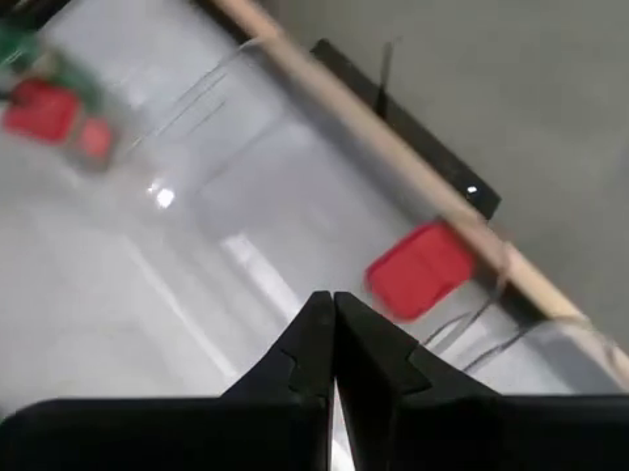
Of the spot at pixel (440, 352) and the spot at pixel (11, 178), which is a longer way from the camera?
That would be the spot at pixel (11, 178).

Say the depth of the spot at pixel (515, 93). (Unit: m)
It's roughly 1.304 m from the lens.

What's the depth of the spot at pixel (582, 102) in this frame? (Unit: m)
Roughly 1.274 m from the viewpoint.

